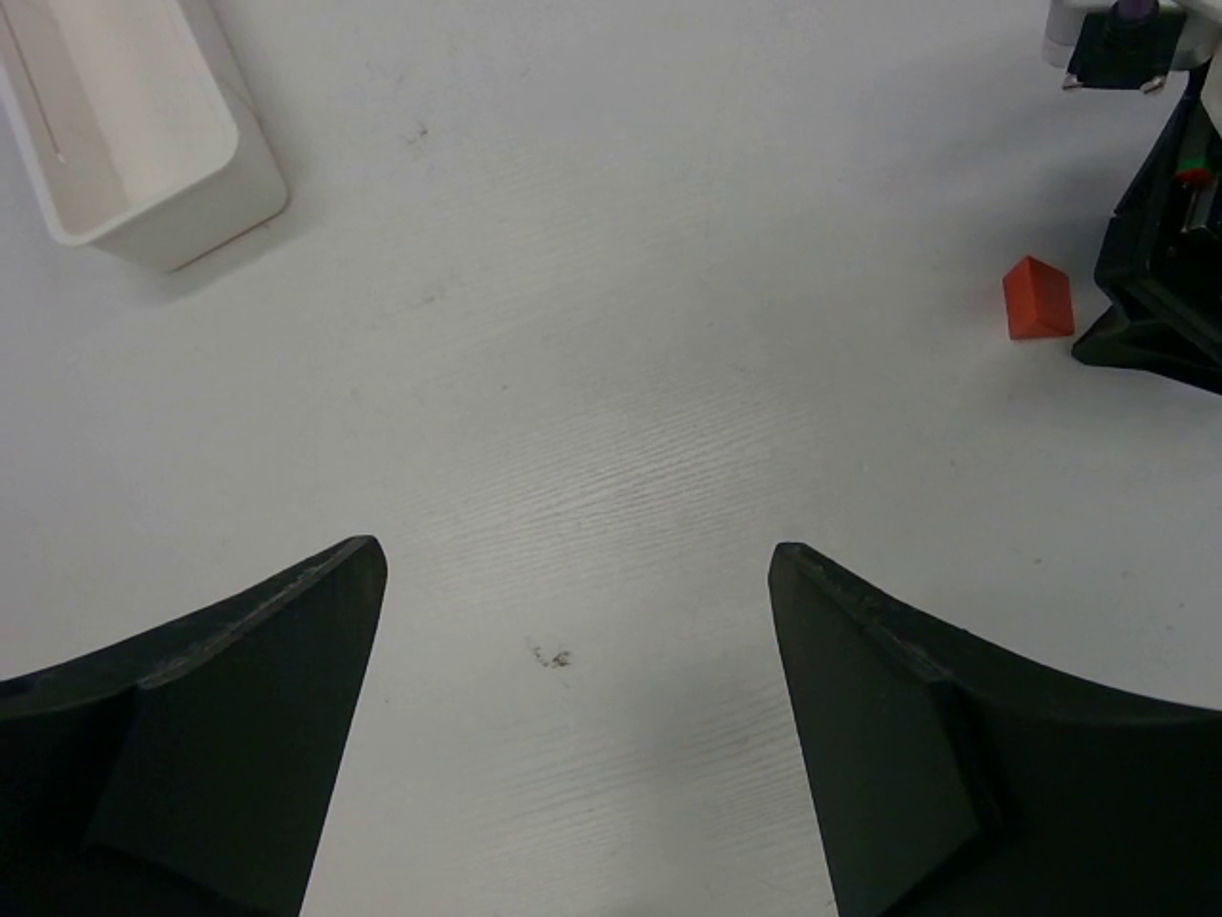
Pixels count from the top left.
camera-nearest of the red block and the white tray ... the red block
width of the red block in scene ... 1 inch
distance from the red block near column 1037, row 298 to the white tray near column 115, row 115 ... 19 inches
